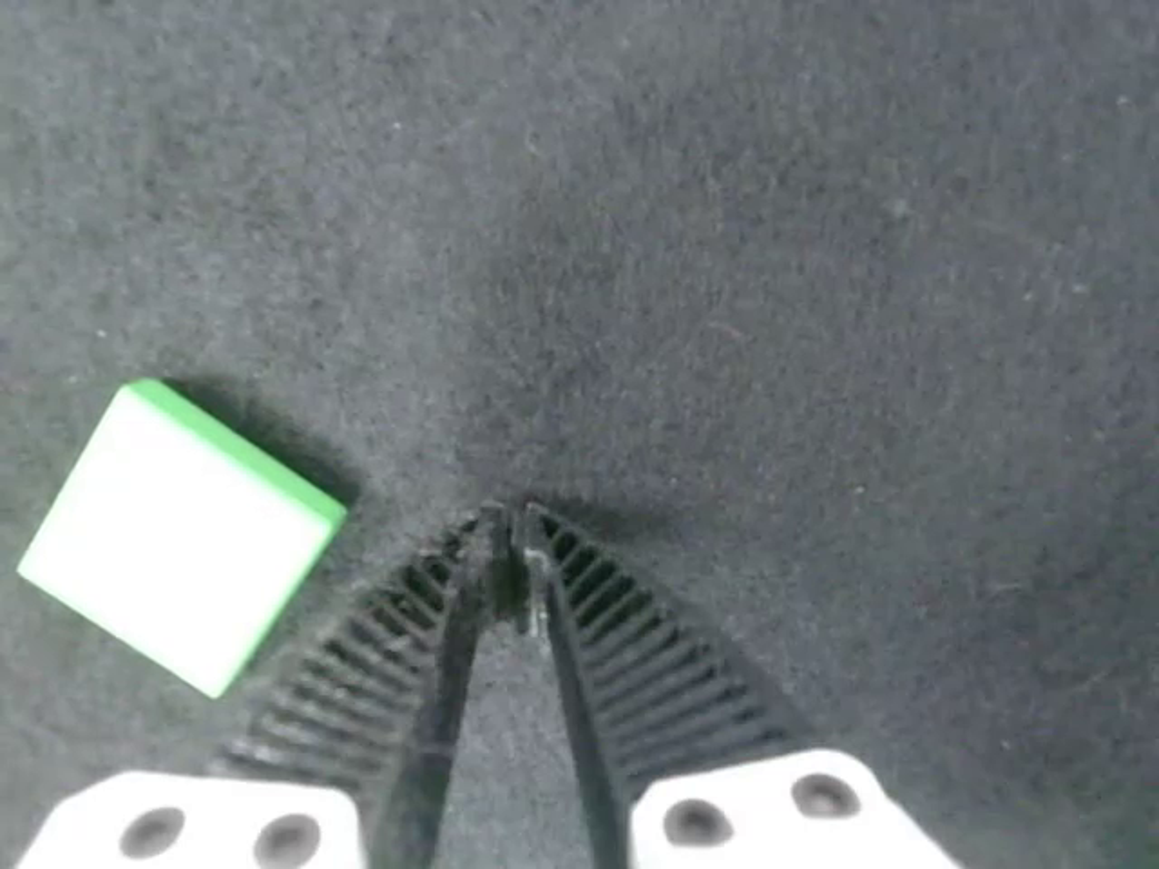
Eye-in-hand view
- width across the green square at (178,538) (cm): 3.5
